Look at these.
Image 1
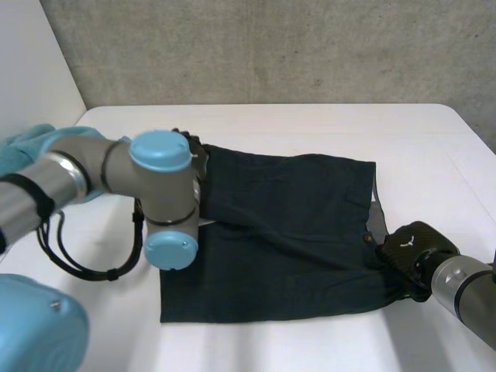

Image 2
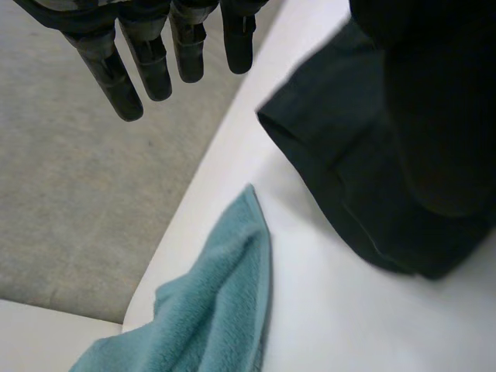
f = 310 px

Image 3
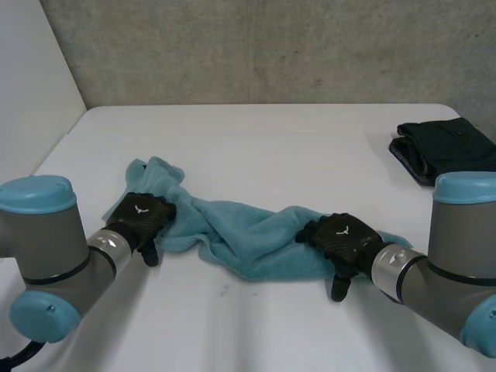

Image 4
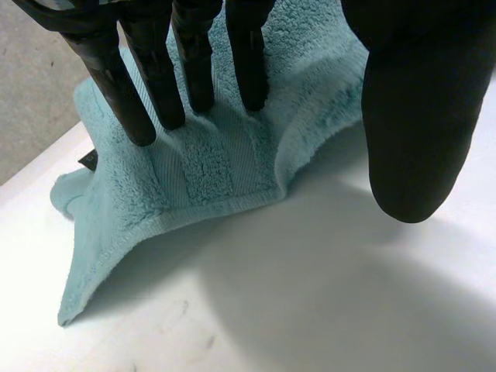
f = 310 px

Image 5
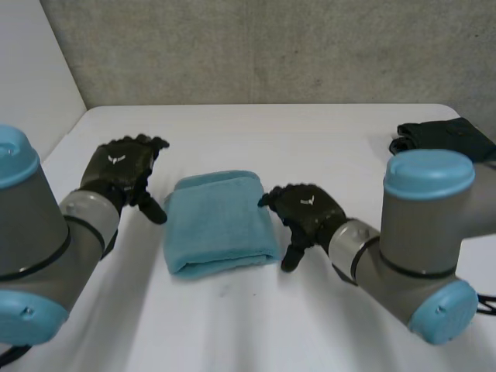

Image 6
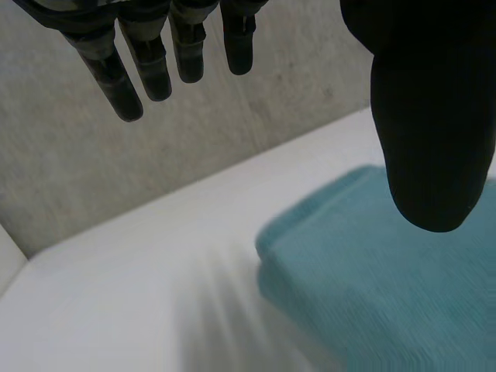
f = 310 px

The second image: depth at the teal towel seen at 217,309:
22 centimetres
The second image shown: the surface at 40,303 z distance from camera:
56 centimetres
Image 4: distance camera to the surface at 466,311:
9 centimetres
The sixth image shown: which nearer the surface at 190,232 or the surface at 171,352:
The surface at 171,352
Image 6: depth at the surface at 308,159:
59 centimetres
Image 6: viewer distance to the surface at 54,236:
66 centimetres
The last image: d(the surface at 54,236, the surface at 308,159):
57 centimetres
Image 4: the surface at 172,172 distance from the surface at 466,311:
13 centimetres
